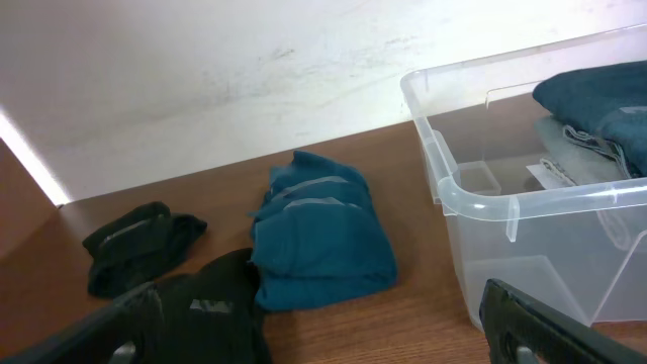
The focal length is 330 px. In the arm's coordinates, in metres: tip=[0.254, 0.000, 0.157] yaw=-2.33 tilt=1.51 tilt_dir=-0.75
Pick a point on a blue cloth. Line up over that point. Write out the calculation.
Blue cloth: at (321, 256)
Where the gripper would land: below the picture
Gap right in the picture: about -0.027 m
Gap up in the picture: about 0.142 m
Picture right, in the arm's axes = (cos(yaw), sin(yaw)) = (cos(-2.33), sin(-2.33)) = (-0.688, -0.725)
Picture up, in the arm's axes = (-sin(yaw), cos(yaw)) = (0.725, -0.688)
Move = gap right * picture right + gap up * picture up = -0.027 * (-0.688, -0.725) + 0.142 * (0.725, -0.688) = (0.122, -0.078) m
New position = tip + move = (0.254, 0.000) + (0.122, -0.078) = (0.376, -0.078) m
Length of the move = sqrt(0.122^2 + (-0.078)^2) = 0.145 m
Lined up to begin with (within 0.02 m)? 0.145 >= 0.02, so no
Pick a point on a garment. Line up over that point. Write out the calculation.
Garment: at (137, 247)
Where the gripper would land: below the picture
Gap right in the picture: about -0.258 m
Gap up in the picture: about 0.233 m
Picture right, in the arm's axes = (cos(yaw), sin(yaw)) = (cos(-2.33), sin(-2.33)) = (-0.688, -0.725)
Picture up, in the arm's axes = (-sin(yaw), cos(yaw)) = (0.725, -0.688)
Move = gap right * picture right + gap up * picture up = -0.258 * (-0.688, -0.725) + 0.233 * (0.725, -0.688) = (0.346, 0.027) m
New position = tip + move = (0.254, 0.000) + (0.346, 0.027) = (0.600, 0.027) m
Length of the move = sqrt(0.346^2 + 0.027^2) = 0.347 m
Lined up to begin with (within 0.02 m)? 0.347 >= 0.02, so no
